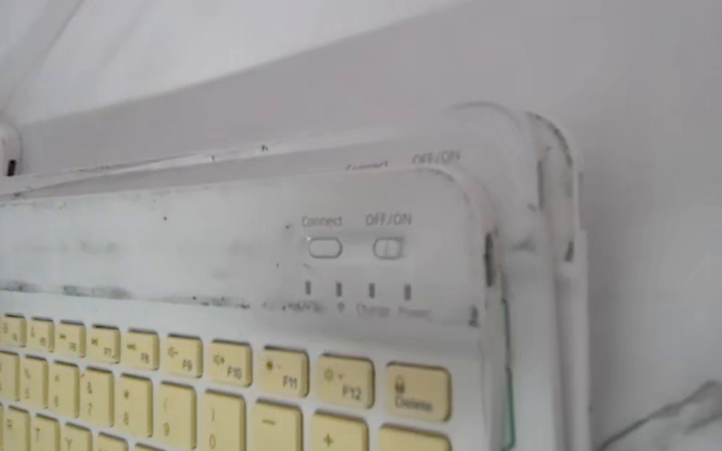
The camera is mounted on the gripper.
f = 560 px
Prompt: Does the point at x=238, y=275 appear deeper in the image than the point at x=204, y=51?
Response: No.

Prompt: Depth estimate for the point at x=697, y=408, please.
Response: 11.5 cm.

Prompt: what's the real distance the point at x=110, y=127 to the point at x=107, y=381
Response: 10.7 cm.

Prompt: Depth check: which is nearer the camera, the point at x=107, y=381 or the point at x=110, y=127?
Response: The point at x=107, y=381.

Prompt: Pick the farther one: the point at x=608, y=92 or the point at x=27, y=45.
Response: The point at x=27, y=45.

Prompt: Please determine how far apart the point at x=608, y=92 and the point at x=204, y=51 are.
Response: 13.4 cm.

Prompt: How far apart, point to point, are the point at x=27, y=45 and the point at x=697, y=408?
Response: 28.9 cm.

